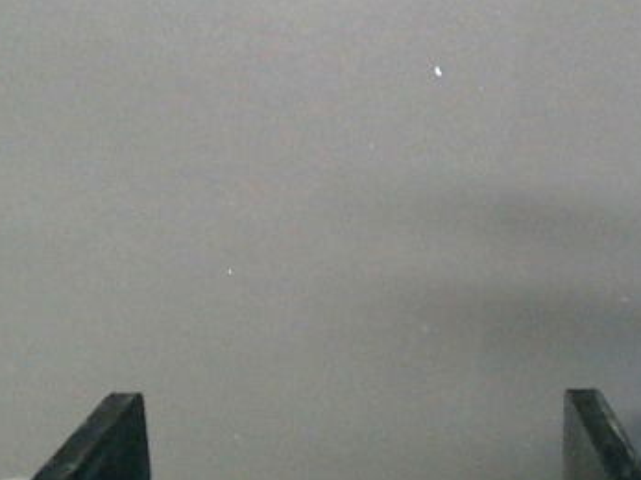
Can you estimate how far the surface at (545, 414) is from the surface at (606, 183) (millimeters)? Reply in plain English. Roughly 198 millimetres.
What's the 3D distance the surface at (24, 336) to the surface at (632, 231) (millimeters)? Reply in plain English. roughly 499 millimetres
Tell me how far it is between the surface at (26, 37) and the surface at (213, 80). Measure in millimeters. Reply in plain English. That's roughly 144 millimetres.
